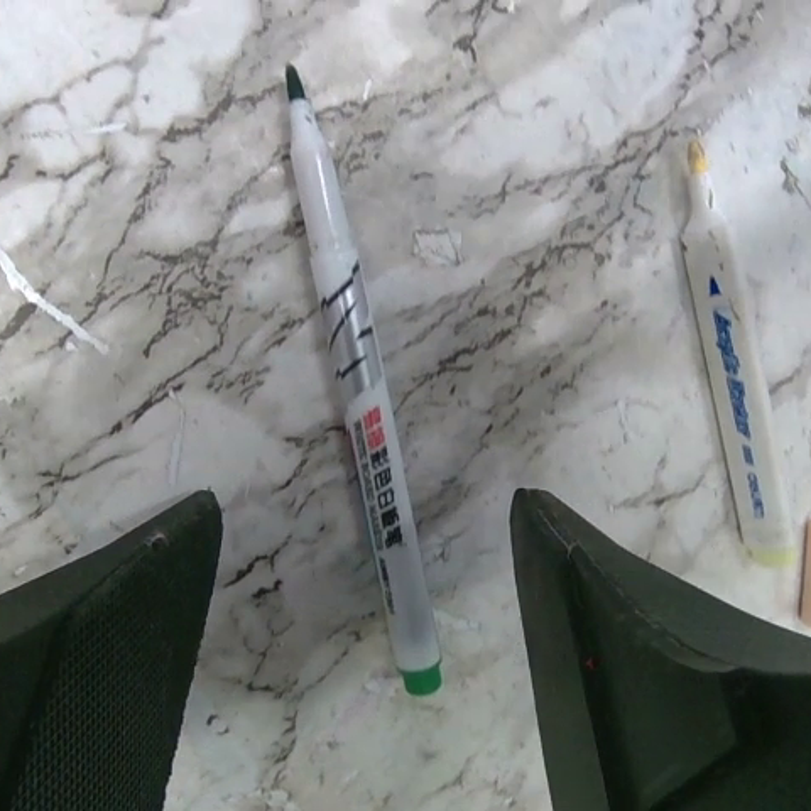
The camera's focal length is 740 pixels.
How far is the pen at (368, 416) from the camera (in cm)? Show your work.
Actual size ≈ 13.5 cm
Endpoints: (294, 70), (427, 693)
Size in pixels = √((427 - 294)² + (693 - 70)²) = 637 px
Distance from the camera = focal length × actual size / size in pixels = 740 × 13.5 / 637 = 15.7 cm
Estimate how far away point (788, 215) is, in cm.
19.0
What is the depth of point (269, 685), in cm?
16.3
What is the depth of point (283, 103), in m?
0.145
